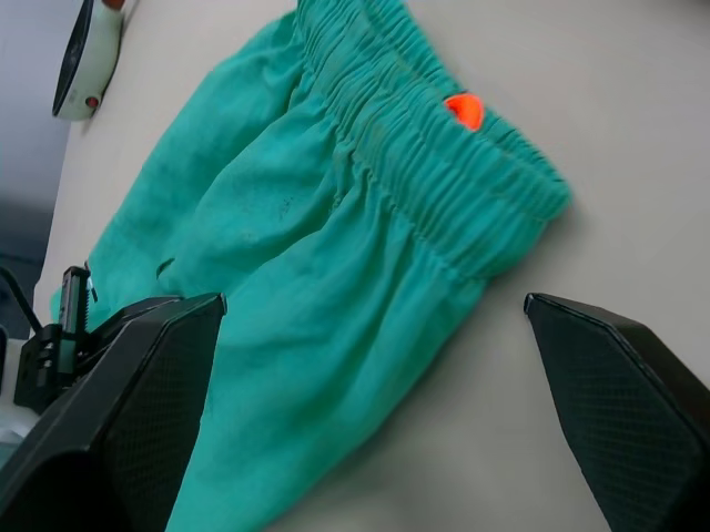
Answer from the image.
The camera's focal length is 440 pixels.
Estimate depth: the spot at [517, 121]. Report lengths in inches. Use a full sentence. The spot at [517, 121] appears at a camera distance of 4.1 in.
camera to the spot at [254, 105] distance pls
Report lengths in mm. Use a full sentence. From where the picture was taken, the spot at [254, 105] is about 184 mm away.
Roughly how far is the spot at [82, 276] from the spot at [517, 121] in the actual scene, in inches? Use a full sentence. A straight line from the spot at [82, 276] to the spot at [517, 121] would be 9.3 in long.
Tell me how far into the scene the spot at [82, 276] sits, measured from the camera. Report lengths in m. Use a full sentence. The spot at [82, 276] appears at a camera distance of 0.238 m.
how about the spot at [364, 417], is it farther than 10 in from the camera No.
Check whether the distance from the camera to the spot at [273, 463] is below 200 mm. Yes.
